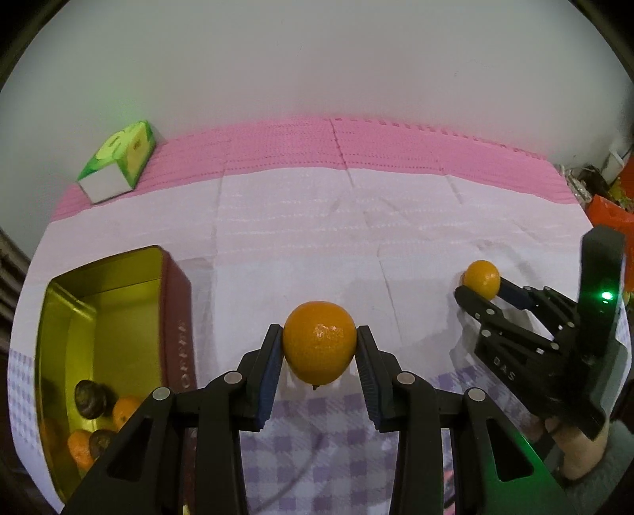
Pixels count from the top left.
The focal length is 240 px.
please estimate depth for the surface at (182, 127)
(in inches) 12.5 inches
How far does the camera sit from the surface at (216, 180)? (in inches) 10.5 inches
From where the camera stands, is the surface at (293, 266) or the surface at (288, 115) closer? the surface at (293, 266)
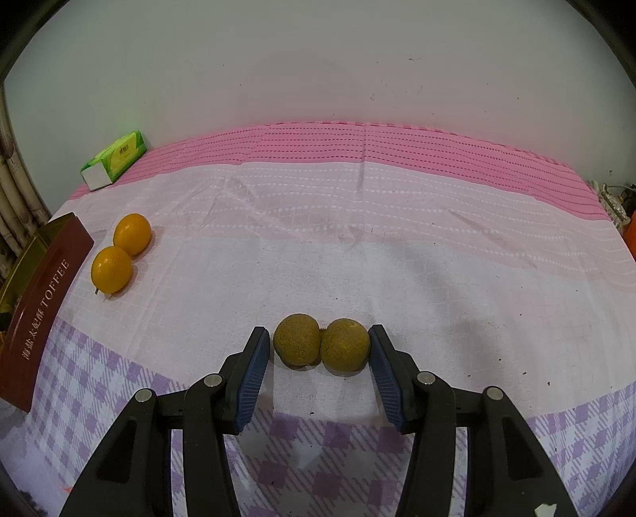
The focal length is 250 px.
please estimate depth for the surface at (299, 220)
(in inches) 7.4 inches
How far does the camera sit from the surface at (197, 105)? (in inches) 13.0 inches
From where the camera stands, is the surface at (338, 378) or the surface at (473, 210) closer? the surface at (338, 378)
